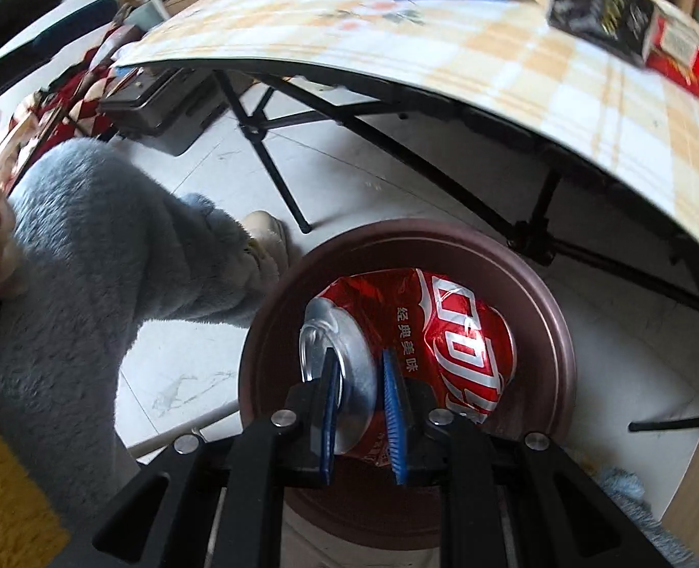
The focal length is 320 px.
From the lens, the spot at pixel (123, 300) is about 22.2 centimeters away.
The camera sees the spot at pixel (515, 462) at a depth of 6.3 centimeters.
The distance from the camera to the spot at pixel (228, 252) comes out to 40.1 centimeters.
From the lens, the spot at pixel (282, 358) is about 27.2 centimeters away.
